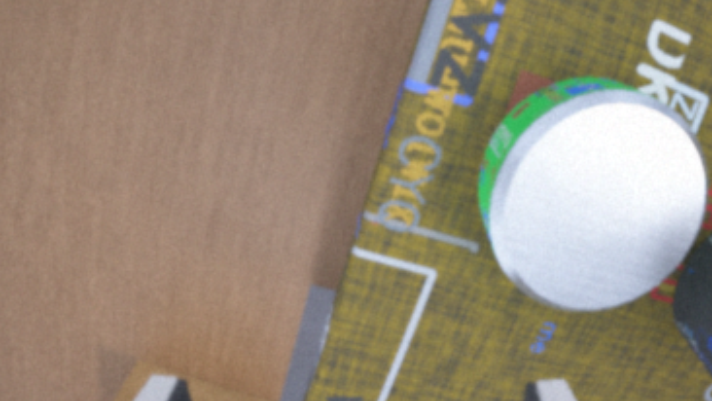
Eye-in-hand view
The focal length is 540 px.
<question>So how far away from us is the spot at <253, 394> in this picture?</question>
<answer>Approximately 147.0 cm.</answer>
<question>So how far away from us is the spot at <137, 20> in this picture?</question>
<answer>Approximately 110.7 cm.</answer>
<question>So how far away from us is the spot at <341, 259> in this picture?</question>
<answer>Approximately 128.8 cm.</answer>
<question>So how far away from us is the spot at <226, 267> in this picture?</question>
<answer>Approximately 131.9 cm.</answer>
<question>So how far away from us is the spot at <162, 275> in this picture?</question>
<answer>Approximately 134.3 cm.</answer>
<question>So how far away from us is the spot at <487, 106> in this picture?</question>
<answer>Approximately 19.7 cm.</answer>
